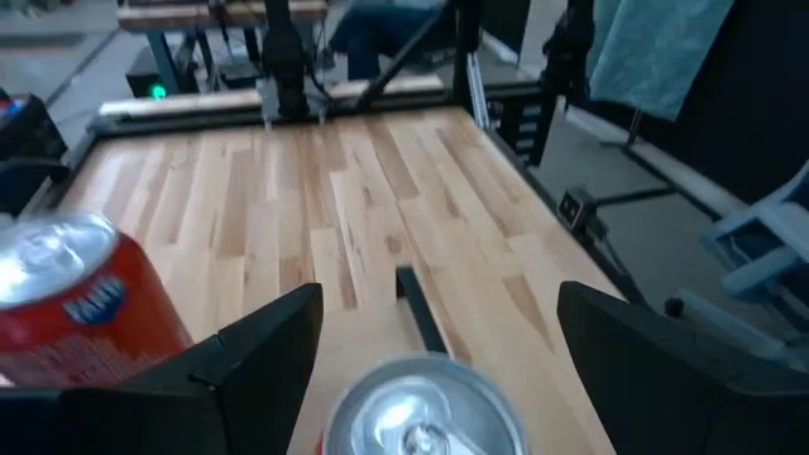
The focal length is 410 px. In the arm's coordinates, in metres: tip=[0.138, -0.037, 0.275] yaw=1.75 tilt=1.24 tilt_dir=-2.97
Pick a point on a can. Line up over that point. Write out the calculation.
Can: at (422, 408)
Spot straight below the gripper: (439, 360)
Error right in the image ≈ -0.006 m
Error up in the image ≈ -0.015 m
Image right, in the arm's axes = (cos(yaw), sin(yaw)) = (cos(1.75), sin(1.75)) = (-0.178, 0.984)
Image up, in the arm's axes = (-sin(yaw), cos(yaw)) = (-0.984, -0.178)
Move = error right * image right + error up * image up = -0.006 * (-0.178, 0.984) + (-0.015) * (-0.984, -0.178) = (0.016, -0.003) m
Goal = tip + move = (0.138, -0.037) + (0.016, -0.003) = (0.154, -0.040) m
Distance to move = sqrt(0.016^2 + (-0.003)^2) = 0.016 m
Lined up before moving (within 0.02 m)? 0.016 < 0.02, so yes
